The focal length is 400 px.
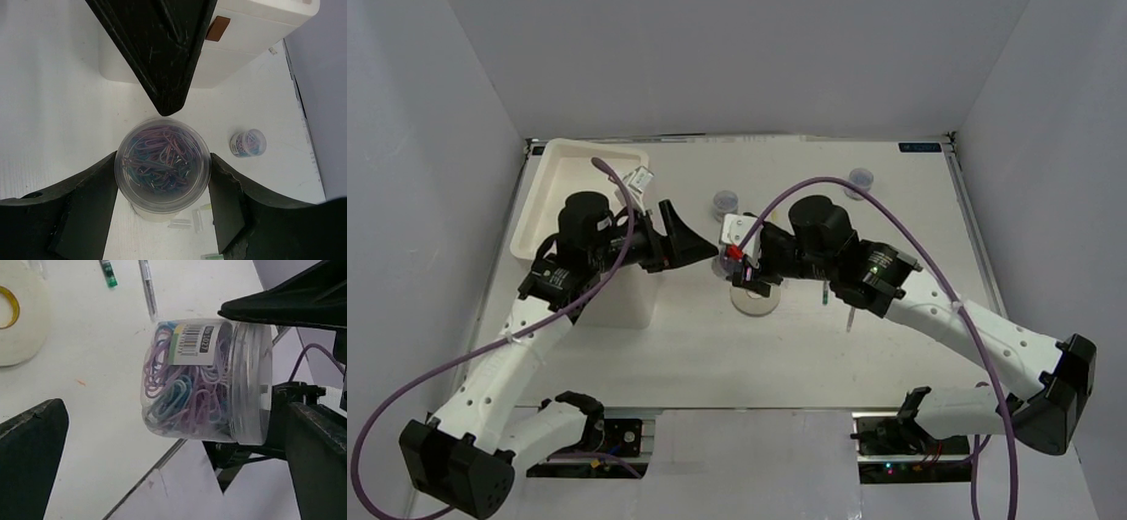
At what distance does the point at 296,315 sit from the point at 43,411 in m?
0.105

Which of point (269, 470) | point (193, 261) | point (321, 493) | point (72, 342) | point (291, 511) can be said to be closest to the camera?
point (321, 493)

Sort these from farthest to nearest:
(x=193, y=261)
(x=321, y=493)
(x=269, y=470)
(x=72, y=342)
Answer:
(x=269, y=470) > (x=193, y=261) > (x=72, y=342) > (x=321, y=493)

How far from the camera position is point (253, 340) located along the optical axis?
166 mm

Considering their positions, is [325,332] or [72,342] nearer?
[72,342]

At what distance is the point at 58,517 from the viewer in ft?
1.350

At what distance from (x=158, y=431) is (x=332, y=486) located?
10.0 centimetres

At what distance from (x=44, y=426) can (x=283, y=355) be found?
0.716 meters

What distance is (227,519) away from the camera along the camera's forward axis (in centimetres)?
61.8

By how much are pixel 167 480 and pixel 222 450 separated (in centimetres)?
11.1

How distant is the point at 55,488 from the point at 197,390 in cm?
29.2

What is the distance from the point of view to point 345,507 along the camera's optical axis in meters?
0.091

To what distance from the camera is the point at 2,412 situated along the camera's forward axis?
0.376 metres

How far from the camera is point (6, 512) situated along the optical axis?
0.353 ft

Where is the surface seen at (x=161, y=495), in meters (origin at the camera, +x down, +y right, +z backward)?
(0.134, -0.016, -0.518)

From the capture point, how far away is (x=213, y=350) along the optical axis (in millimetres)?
167

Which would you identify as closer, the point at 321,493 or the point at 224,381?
the point at 321,493

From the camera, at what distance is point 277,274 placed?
78.3 centimetres

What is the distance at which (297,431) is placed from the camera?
0.427 feet

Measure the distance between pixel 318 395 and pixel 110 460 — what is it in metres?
0.289

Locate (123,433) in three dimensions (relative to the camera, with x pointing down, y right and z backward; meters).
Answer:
(0.052, -0.059, -0.480)

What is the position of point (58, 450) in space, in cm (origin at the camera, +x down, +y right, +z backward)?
(2.2, -4.2, -14.7)
